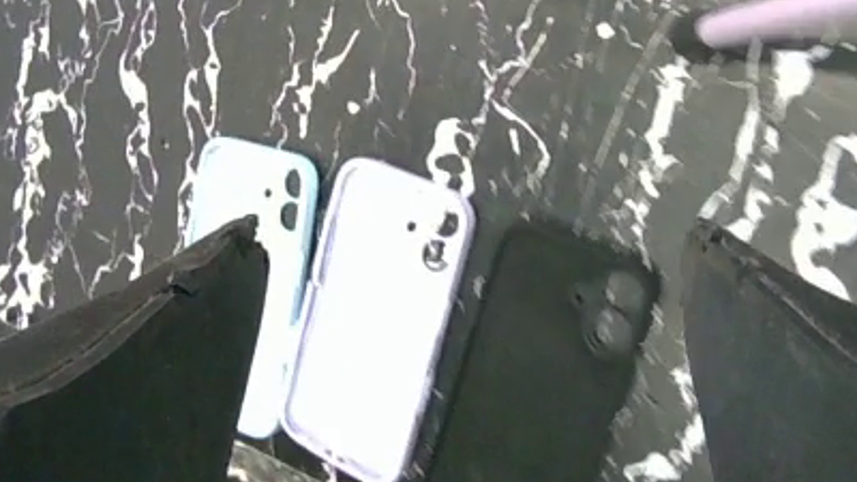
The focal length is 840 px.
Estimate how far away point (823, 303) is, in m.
0.10
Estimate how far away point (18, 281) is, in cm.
54.4
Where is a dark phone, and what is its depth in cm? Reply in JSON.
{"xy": [547, 371], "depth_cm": 37.5}
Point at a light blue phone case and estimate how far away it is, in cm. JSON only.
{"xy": [247, 178], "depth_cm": 45.5}
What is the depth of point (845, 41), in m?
0.33
